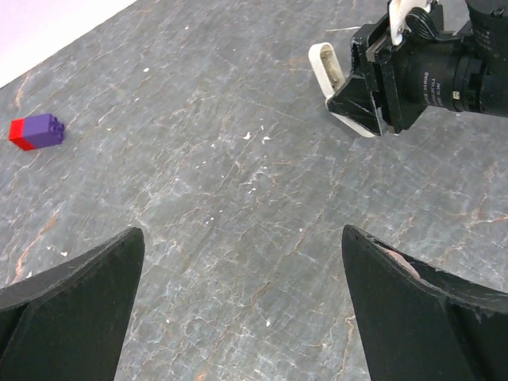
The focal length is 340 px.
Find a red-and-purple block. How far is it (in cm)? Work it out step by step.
Location: (36, 131)
Endpoints: (33, 116), (39, 147)
Size in pixels = √((39 - 33)² + (147 - 116)²) = 32 px
True size ≈ 4.2 cm
Depth = focal length · true size / size in pixels = 340 · 4.2 / 32 = 44.6 cm
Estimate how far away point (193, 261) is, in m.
0.386
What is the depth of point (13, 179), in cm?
46.6
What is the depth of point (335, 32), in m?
0.496
